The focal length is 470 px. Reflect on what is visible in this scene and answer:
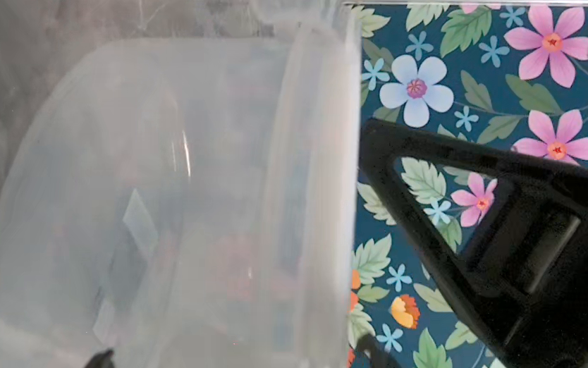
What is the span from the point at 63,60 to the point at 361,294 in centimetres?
56.9

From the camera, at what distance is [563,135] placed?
23.92 inches

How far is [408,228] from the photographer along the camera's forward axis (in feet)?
0.541

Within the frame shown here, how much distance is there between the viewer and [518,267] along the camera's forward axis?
0.521 feet

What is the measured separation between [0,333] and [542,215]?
0.526 feet

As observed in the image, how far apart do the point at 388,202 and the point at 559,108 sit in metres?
0.534

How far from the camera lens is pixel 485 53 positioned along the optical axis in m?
0.604

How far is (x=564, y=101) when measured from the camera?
1.978 feet

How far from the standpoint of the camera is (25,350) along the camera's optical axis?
0.135 m

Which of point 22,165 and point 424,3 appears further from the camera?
point 424,3

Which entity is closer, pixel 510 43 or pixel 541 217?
pixel 541 217

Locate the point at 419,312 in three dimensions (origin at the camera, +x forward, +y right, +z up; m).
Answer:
(0.651, 0.156, -0.148)

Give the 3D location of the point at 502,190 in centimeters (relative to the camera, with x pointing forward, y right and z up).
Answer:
(16.5, 6.8, -0.1)

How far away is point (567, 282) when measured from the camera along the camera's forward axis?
0.502ft

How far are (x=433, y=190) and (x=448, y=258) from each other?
48.2 centimetres

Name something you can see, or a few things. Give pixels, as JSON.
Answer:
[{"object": "round lunch box", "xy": [182, 193]}]

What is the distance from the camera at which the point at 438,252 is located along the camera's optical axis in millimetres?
162

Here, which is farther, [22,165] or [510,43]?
[510,43]
